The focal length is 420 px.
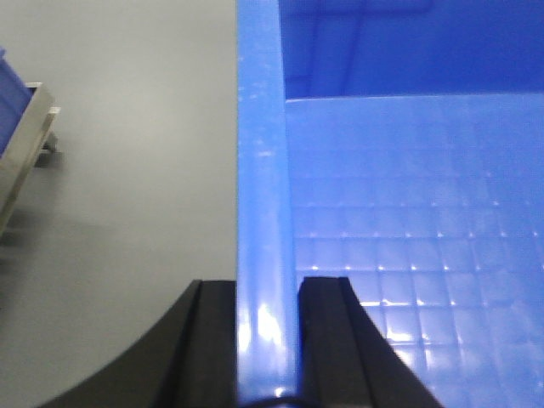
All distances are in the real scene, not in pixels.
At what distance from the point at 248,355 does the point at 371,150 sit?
239mm

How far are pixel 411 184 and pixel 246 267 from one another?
211mm

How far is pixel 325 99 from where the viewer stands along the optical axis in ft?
1.127

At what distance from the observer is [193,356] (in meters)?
0.090

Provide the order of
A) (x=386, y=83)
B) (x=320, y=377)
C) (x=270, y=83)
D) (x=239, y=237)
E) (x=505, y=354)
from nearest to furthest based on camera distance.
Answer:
(x=320, y=377)
(x=239, y=237)
(x=270, y=83)
(x=505, y=354)
(x=386, y=83)

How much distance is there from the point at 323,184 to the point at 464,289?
111 mm

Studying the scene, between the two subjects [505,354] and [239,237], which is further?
[505,354]

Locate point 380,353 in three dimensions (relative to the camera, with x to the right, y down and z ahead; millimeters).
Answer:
(23, 33, 84)

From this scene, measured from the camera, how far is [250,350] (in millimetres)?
96

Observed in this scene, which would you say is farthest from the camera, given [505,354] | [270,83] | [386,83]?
[386,83]

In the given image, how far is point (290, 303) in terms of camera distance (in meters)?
0.107

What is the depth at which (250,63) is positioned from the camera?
0.171 meters

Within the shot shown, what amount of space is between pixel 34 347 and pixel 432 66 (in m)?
1.094

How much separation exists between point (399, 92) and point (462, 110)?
0.051 m

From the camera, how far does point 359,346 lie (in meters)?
0.086

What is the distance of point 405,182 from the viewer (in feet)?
0.974

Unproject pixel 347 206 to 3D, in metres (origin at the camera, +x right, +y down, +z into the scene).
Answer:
(0.059, 0.013, 0.289)

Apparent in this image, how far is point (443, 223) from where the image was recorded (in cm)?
28.5

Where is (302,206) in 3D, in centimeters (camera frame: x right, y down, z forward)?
(2.8, 1.4, 29.0)

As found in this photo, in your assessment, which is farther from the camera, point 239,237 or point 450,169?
point 450,169

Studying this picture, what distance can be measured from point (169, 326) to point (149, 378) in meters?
0.018

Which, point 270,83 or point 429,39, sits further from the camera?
point 429,39

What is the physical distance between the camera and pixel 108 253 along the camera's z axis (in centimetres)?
104.2
